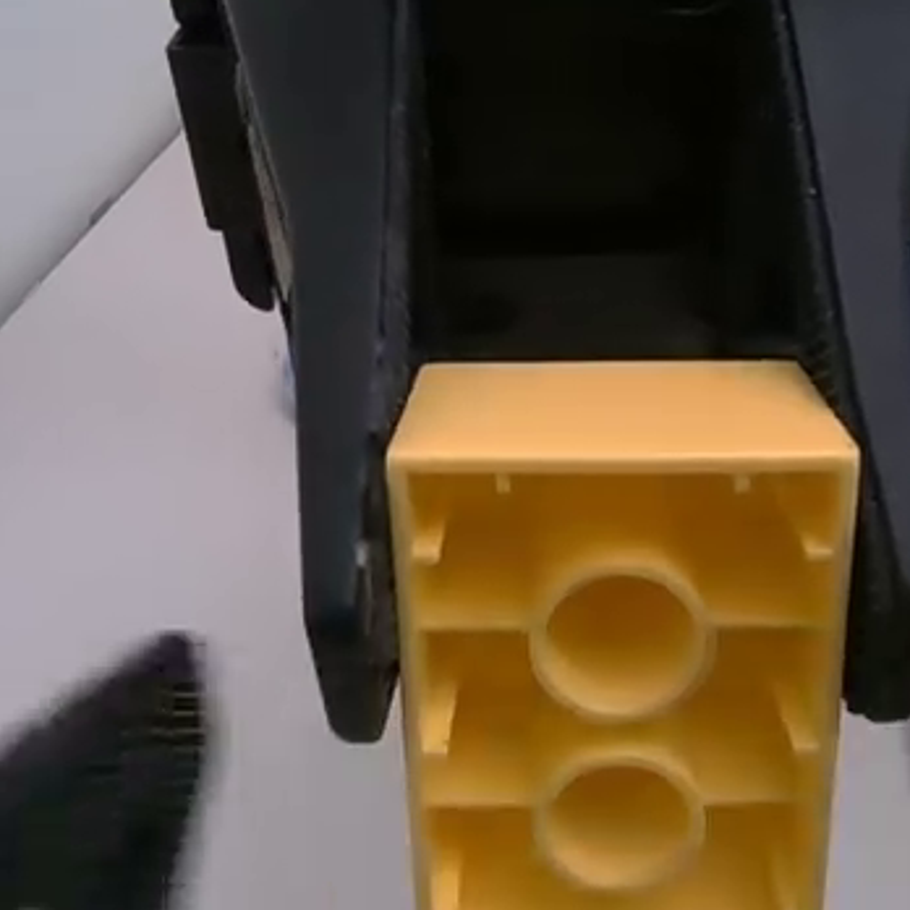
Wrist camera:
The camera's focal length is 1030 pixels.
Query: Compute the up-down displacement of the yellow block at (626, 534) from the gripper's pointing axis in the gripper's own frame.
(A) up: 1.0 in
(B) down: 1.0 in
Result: (A) up: 1.0 in
